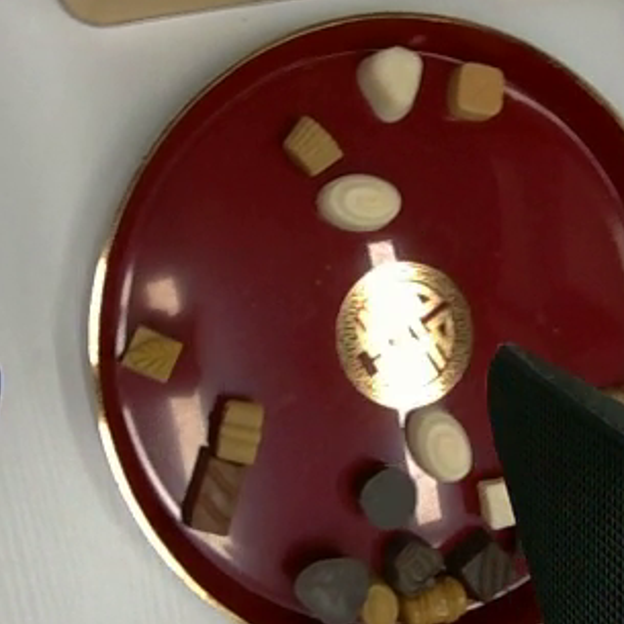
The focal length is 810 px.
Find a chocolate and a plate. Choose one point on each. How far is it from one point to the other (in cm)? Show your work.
Chocolate: pixel (363, 199), depth ≈ 37.4 cm
Plate: pixel (563, 244), depth ≈ 41.3 cm
Offset in the image plane ≈ 11.0 cm
Depth offset = 41.3 - 37.4 = 3.9 cm
Total distance = √(offset in the image plane² + depth offset²) = √(11.0² + 3.9²) = 11.7 cm
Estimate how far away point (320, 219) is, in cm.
38.3
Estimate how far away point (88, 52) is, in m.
0.36
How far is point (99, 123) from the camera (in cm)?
36.5
